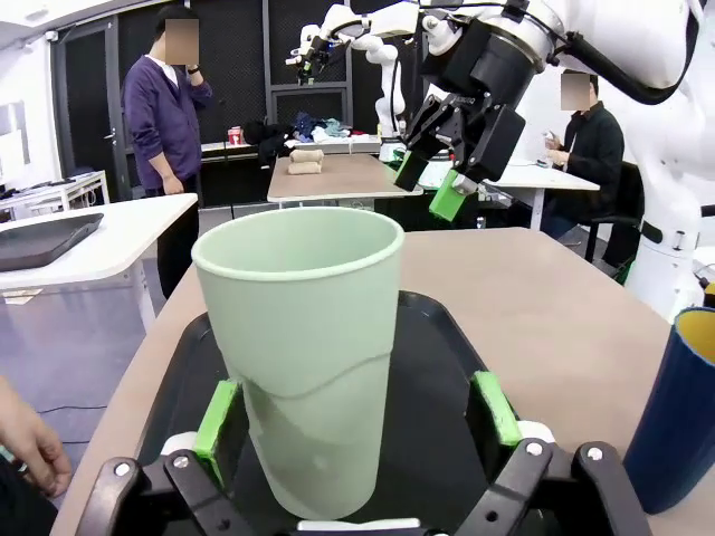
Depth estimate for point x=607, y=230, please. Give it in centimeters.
300.4cm.

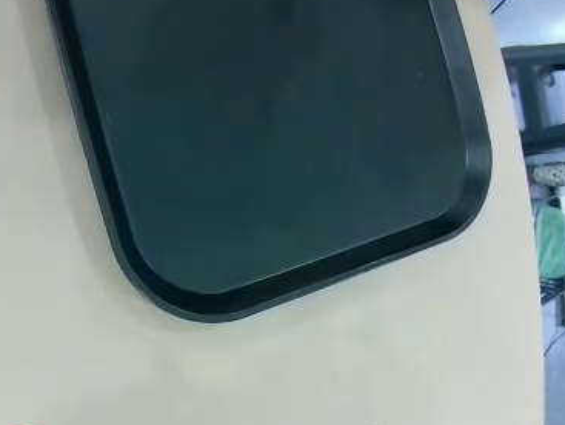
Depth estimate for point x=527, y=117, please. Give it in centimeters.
158.2cm.

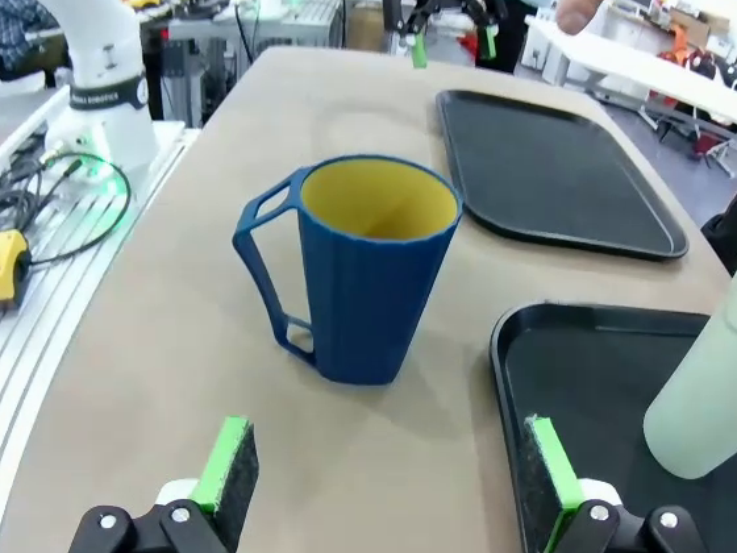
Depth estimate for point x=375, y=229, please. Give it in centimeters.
27.1cm.

